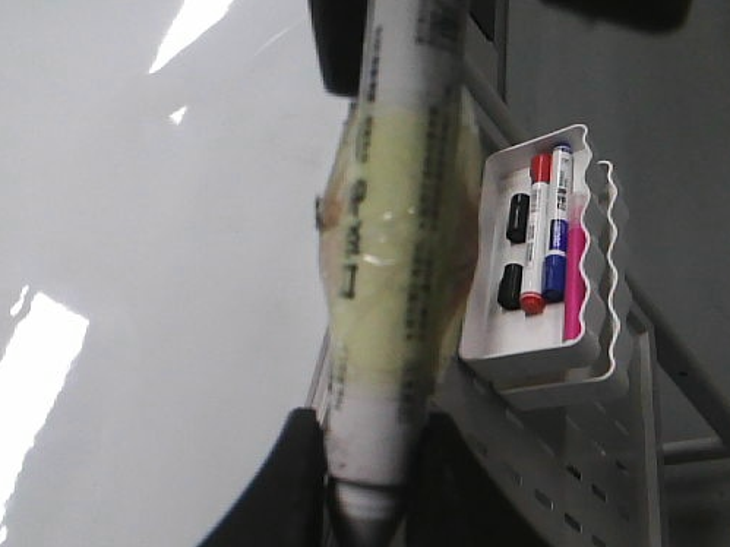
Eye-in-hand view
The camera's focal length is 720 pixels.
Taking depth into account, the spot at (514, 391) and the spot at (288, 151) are 23.0 centimeters apart.
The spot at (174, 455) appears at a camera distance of 28.2 centimeters.
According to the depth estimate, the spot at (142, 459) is 28.0 centimeters from the camera.
